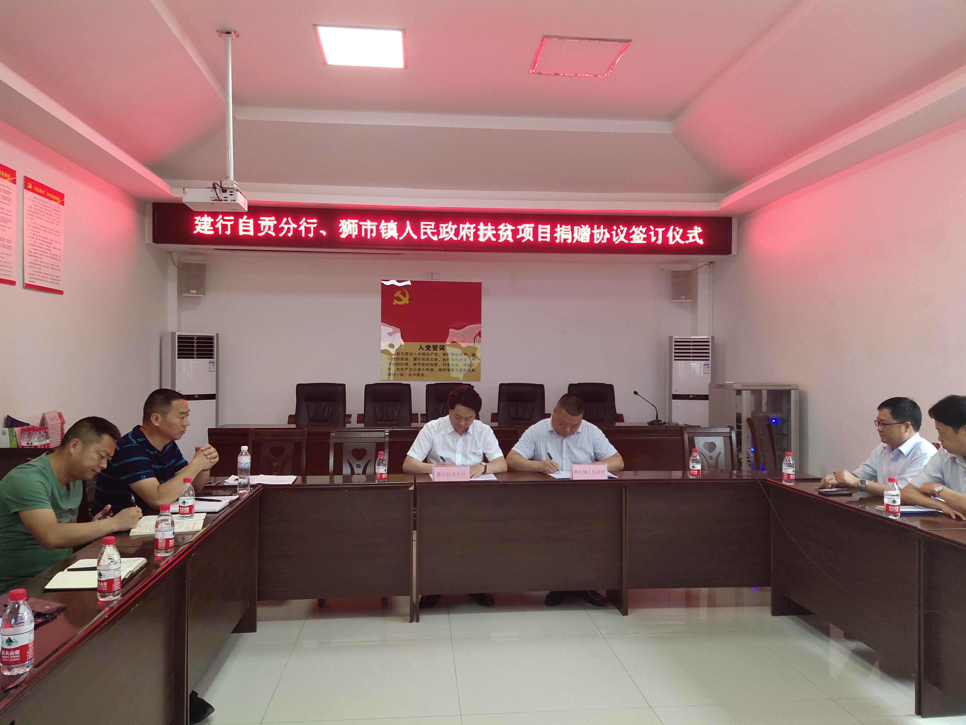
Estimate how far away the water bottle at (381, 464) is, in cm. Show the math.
Edges: (381, 450), (381, 481)
Real span ~ 17.9 cm
Span in the image = 481 - 450 = 31 px
Focal length ~ 700 px
Distance from the camera = focal length * real span / span in the image = 700 * 17.9 / 31 = 404.2 cm
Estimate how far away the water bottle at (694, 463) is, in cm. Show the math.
Edges: (695, 448), (695, 478)
Real span ~ 17.9 cm
Span in the image = 478 - 448 = 30 px
Distance from the camera = focal length * real span / span in the image = 700 * 17.9 / 30 = 417.7 cm
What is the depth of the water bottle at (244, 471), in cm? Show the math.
Edges: (243, 445), (243, 496)
Real span ~ 27.1 cm
Span in the image = 496 - 445 = 51 px
Distance from the camera = focal length * real span / span in the image = 700 * 27.1 / 51 = 372.0 cm
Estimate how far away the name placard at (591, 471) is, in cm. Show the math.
Edges: (571, 471), (608, 471)
Real span ~ 21.2 cm
Span in the image = 608 - 571 = 37 px
Distance from the camera = focal length * real span / span in the image = 700 * 21.2 / 37 = 401.1 cm
